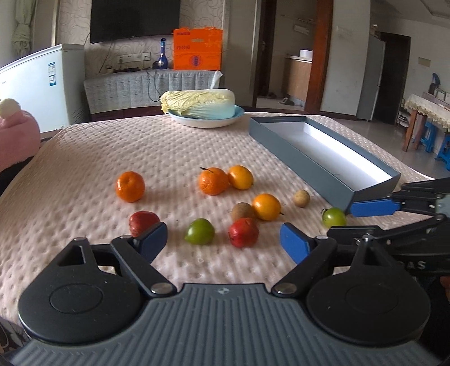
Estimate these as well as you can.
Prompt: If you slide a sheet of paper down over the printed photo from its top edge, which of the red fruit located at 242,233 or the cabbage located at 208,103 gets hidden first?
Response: The cabbage.

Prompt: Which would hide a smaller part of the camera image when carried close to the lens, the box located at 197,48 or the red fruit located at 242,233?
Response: The red fruit.

